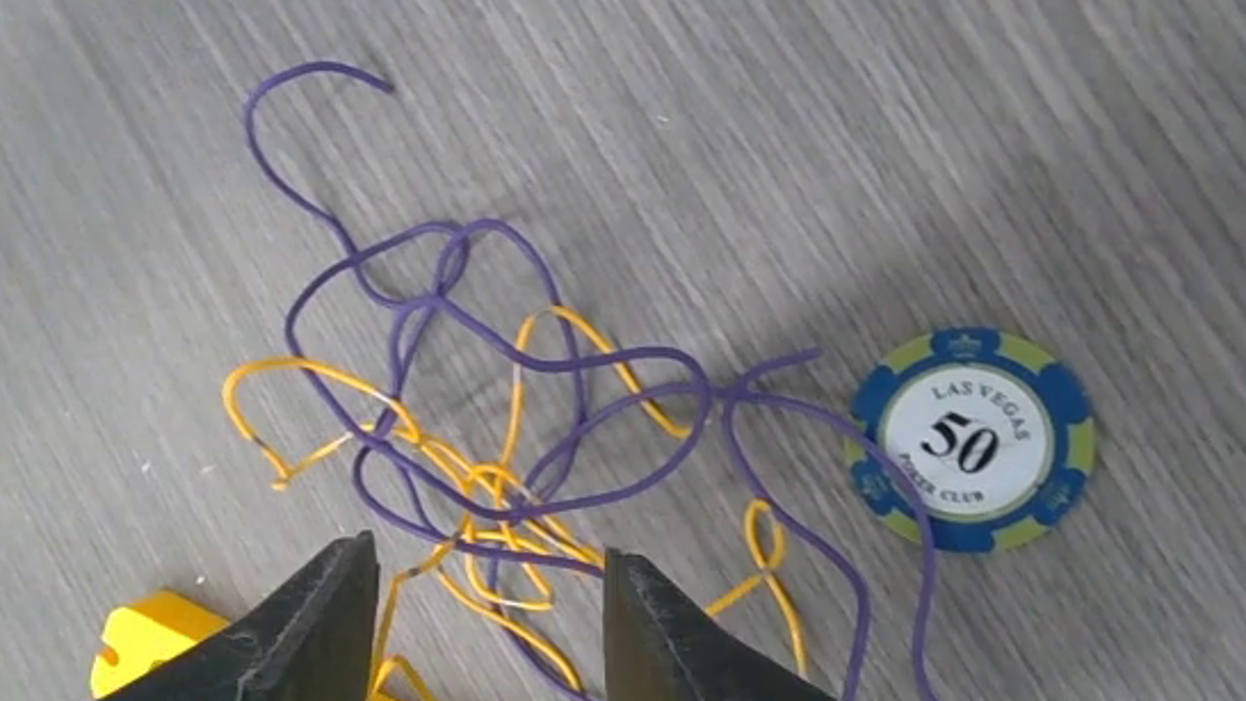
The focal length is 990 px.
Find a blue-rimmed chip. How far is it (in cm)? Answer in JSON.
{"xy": [973, 407], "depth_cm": 17.1}
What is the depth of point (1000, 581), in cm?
17.6
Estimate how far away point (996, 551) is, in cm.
17.6
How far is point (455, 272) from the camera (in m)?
0.215
